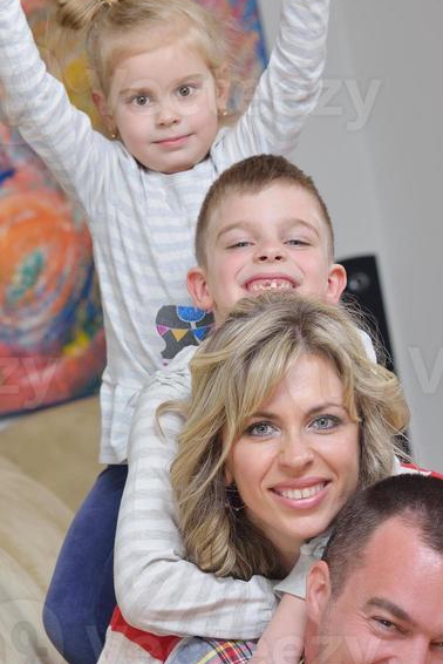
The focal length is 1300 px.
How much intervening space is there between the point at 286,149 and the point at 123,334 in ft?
1.38

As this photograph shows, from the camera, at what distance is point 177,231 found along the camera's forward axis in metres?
2.03

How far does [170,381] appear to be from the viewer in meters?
1.77

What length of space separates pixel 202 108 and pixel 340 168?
1.84 metres

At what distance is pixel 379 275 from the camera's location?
3.76 metres

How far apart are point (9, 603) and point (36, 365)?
1212mm

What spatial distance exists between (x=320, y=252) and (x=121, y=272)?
39 centimetres

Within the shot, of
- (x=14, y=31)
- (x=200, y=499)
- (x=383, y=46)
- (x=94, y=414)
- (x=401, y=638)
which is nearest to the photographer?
(x=401, y=638)

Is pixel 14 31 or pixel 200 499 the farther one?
pixel 14 31

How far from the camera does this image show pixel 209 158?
82.2 inches

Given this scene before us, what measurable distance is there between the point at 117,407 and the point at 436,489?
2.46ft

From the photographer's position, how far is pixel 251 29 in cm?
364

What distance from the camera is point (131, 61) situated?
198 centimetres

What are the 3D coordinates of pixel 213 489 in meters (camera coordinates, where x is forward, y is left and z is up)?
(1.60, 0.01, -0.19)

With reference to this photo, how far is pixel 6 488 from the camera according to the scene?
253 centimetres

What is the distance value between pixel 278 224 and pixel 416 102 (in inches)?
78.1

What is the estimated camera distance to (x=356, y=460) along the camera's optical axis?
1581 millimetres

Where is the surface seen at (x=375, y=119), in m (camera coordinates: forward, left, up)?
(3.81, -0.45, 0.62)

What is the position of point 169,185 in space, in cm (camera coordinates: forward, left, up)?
(205, 8, 23)

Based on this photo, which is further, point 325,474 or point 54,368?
point 54,368

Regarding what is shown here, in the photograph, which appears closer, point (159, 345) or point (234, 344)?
point (234, 344)

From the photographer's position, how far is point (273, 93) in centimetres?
204

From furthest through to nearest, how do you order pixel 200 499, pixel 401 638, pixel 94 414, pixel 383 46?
1. pixel 383 46
2. pixel 94 414
3. pixel 200 499
4. pixel 401 638
